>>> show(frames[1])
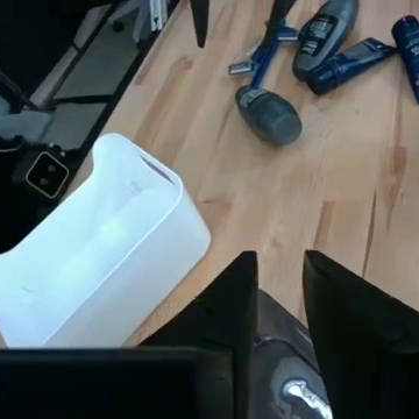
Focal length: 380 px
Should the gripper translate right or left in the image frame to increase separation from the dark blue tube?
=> left
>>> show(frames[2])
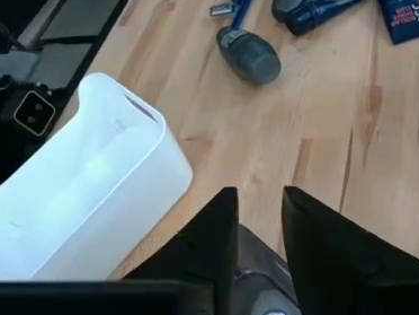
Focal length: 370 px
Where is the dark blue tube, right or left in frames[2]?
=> right
